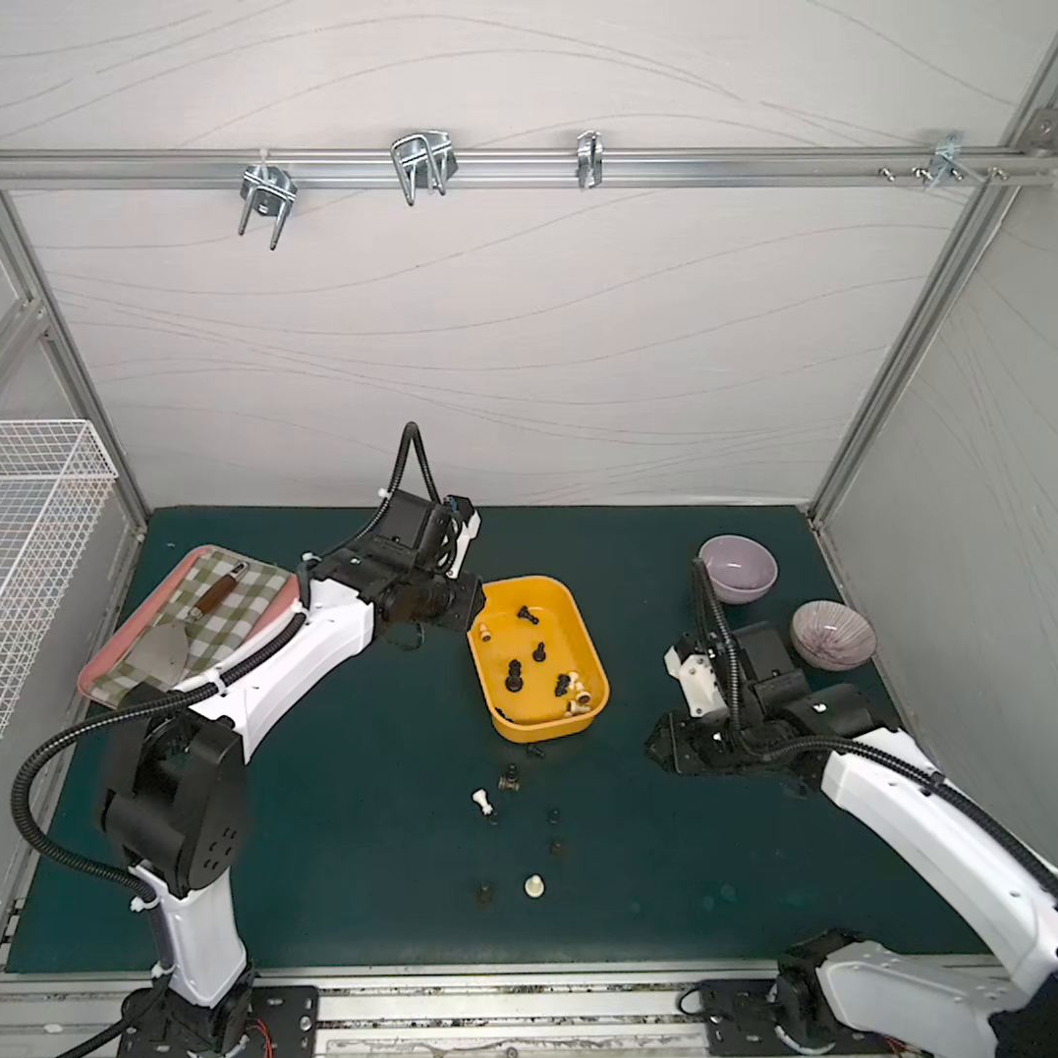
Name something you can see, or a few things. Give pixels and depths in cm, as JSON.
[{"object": "purple ribbed bowl", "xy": [830, 636], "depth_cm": 105.5}, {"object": "purple bowl upright", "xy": [739, 571], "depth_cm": 112.0}]
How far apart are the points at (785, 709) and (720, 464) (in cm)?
70.5
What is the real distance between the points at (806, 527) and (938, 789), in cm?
81.0
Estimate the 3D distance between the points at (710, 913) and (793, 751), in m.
0.36
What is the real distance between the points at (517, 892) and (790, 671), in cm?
41.4
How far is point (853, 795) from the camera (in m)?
0.54
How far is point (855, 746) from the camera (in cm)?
54.7
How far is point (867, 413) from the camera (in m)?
1.10
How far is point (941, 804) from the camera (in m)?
0.50
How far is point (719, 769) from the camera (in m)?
0.72
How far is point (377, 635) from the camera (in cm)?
65.1
